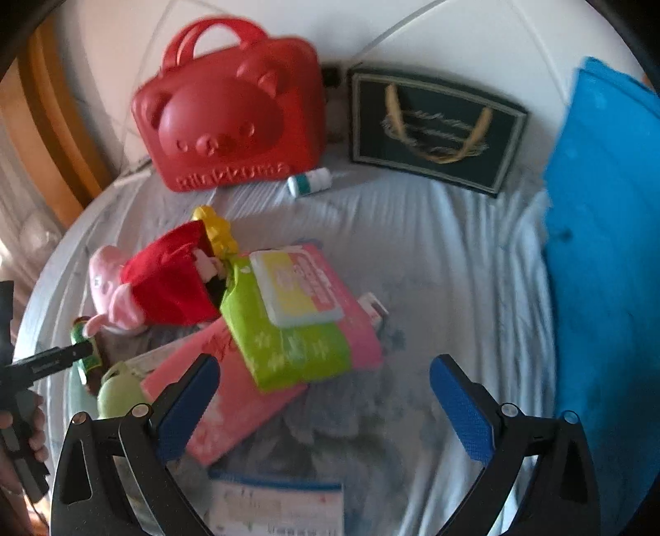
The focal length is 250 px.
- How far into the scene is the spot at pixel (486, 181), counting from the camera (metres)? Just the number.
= 0.332
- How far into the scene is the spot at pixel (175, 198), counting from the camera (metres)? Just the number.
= 0.406
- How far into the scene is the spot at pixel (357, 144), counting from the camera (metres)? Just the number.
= 0.378
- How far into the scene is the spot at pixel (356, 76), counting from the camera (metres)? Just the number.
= 0.277
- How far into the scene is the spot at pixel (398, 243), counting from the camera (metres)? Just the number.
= 0.307
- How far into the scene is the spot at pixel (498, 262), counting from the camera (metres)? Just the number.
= 0.266
